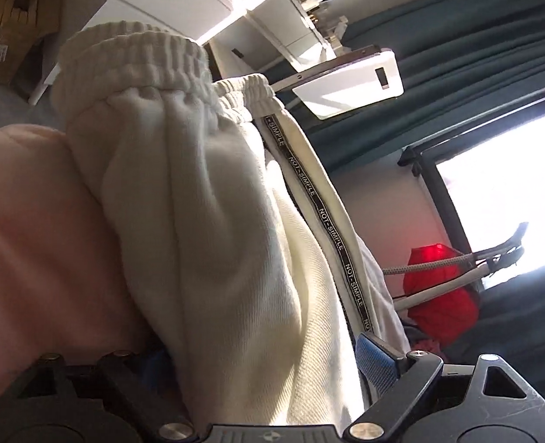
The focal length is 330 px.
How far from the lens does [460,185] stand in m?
1.530

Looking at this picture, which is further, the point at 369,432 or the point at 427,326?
the point at 427,326

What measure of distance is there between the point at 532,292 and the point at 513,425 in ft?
5.472

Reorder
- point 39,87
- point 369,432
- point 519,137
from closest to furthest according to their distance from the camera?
point 369,432
point 39,87
point 519,137

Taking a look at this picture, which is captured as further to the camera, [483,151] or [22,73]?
[483,151]

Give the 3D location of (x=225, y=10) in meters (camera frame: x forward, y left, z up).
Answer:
(0.793, 0.134, 0.615)

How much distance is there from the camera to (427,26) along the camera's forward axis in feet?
4.557

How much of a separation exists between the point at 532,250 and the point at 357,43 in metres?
1.449

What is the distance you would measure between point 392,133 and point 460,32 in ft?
2.558

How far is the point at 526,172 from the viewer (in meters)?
1.352

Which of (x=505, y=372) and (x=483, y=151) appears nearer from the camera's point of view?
(x=505, y=372)

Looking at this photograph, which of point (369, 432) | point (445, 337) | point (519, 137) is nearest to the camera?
point (369, 432)

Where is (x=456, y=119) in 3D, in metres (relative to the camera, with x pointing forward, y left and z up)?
(1.371, -0.900, 0.527)

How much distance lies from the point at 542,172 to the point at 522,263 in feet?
1.713

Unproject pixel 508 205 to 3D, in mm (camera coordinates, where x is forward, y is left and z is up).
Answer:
(1397, -1244, 124)

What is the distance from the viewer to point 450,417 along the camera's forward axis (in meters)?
0.055

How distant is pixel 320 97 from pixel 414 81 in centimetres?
71.0

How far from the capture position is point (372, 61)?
0.905m

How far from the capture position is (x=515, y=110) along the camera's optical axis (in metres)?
1.353

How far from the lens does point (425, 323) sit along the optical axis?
116.8 centimetres

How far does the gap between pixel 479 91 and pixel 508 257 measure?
953 millimetres

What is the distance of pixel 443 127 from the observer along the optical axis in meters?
1.404

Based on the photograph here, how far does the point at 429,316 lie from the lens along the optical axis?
1157 mm
